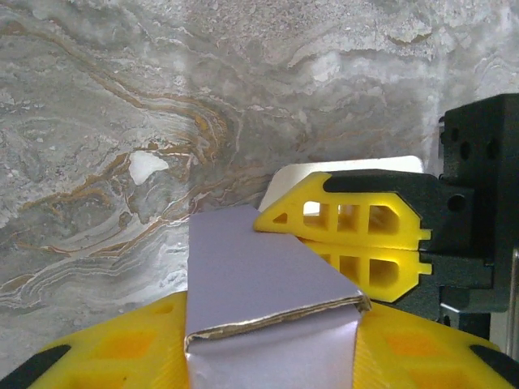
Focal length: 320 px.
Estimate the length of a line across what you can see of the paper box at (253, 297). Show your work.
Actual span ≈ 4.2 cm
Endpoints: (188, 297), (365, 297)
Span in the image = 365 − 188 = 177 px
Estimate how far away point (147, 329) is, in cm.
7.1
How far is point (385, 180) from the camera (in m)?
0.110
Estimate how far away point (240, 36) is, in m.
0.192
